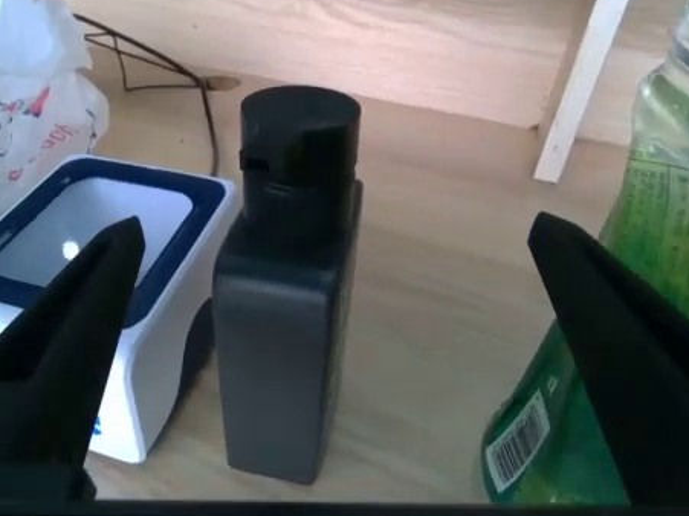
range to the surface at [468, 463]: 21.4cm
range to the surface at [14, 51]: 31.4cm
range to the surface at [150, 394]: 17.6cm
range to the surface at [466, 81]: 49.7cm
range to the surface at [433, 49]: 49.1cm
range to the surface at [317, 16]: 51.1cm
